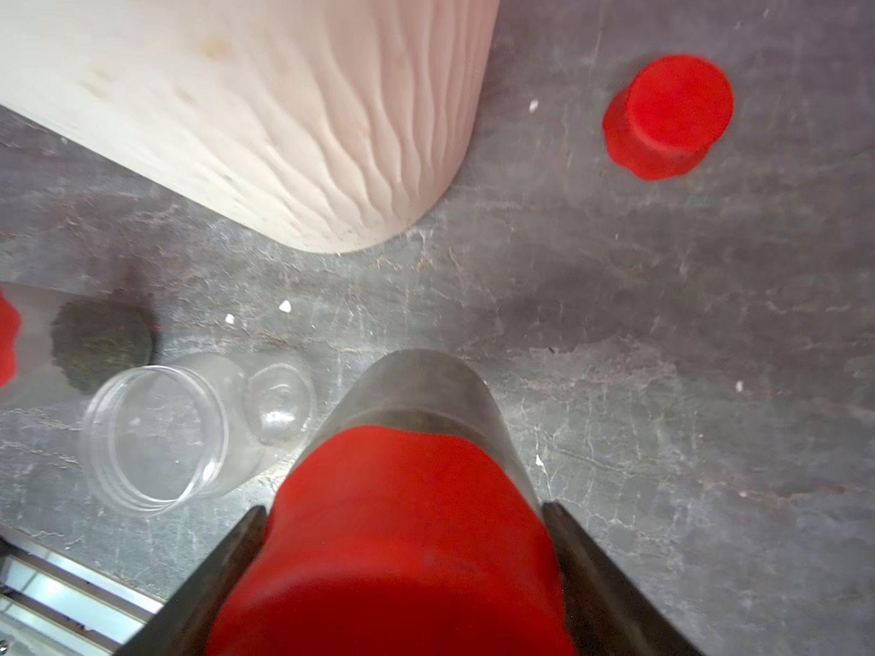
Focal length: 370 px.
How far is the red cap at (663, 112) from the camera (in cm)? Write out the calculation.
Physical size ≈ 6.2 cm
Edges: (630, 85), (707, 148)
Apparent size = √((707 − 630)² + (148 − 85)²) = 99 px
Depth = focal length × physical size / apparent size = 370 × 6.2 / 99 = 23.2 cm
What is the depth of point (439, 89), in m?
0.158
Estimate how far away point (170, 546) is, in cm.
29.1
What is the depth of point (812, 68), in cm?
25.5
